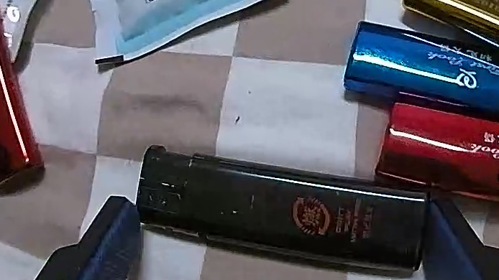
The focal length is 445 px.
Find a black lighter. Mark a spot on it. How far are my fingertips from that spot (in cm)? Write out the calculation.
Where the fingertips would meet: at (285, 209), depth: about 12.9 cm
Black lighter: at (285, 211), depth: about 10.8 cm
Forward = object depth - fingertip depth = 10.8 - 12.9 = -2.1 cm
Right of the fingertips: about 0.0 cm
Down from the fingertips: about -0.5 cm
Straight-line distance = sqrt(forward^2 + right^2 + down^2) = sqrt((-2.1)^2 + 0.0^2 + (-0.5)^2) = 2.2 cm
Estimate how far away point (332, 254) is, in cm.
10.4
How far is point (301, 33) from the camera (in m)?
0.137
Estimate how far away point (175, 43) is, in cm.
14.1
